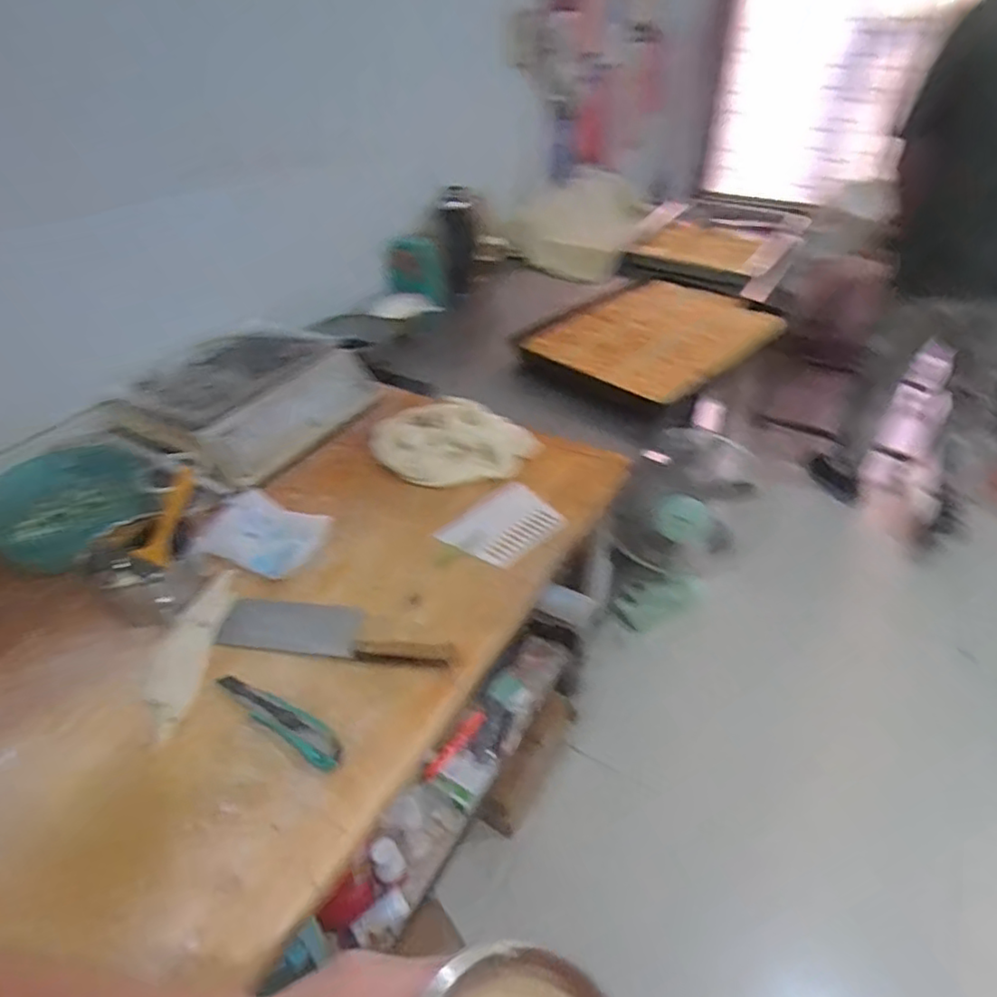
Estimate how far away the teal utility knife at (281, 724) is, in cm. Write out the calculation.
Edges: (227, 675), (340, 763)
Real span across the view ~ 14.8 cm
Span in pixels = sqrt((340 - 227)**2 + (763 - 675)**2) = 143 px
Focal length ~ 630 px
Distance = focal length * real span / span in pixels = 630 * 14.8 / 143 = 65.2 cm
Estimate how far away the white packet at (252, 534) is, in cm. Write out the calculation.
Edges: (210, 517), (314, 556)
Real span across the view ~ 14.8 cm
Span in pixels = sqrt((314 - 210)**2 + (556 - 517)**2) = 111 px
Distance = focal length * real span / span in pixels = 630 * 14.8 / 111 = 84.0 cm
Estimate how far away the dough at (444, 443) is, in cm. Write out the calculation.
Edges: (373, 455), (533, 434)
Real span across the view ~ 25.2 cm
Span in pixels = sqrt((533 - 373)**2 + (455 - 434)**2) = 161 px
Distance = focal length * real span / span in pixels = 630 * 25.2 / 161 = 98.6 cm
